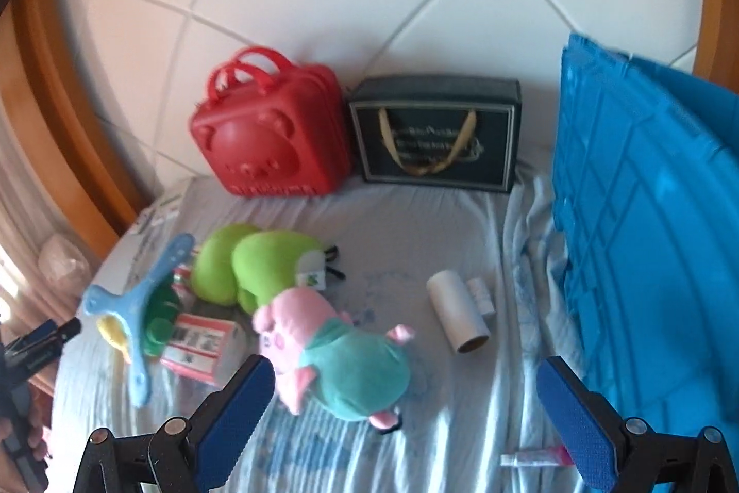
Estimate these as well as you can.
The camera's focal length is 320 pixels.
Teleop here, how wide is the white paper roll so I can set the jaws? 4.7 cm.
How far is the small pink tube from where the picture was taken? 26.6 cm.
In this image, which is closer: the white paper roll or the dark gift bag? The white paper roll.
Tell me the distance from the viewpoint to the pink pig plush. 29.4 cm.
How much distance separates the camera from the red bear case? 44.5 cm.
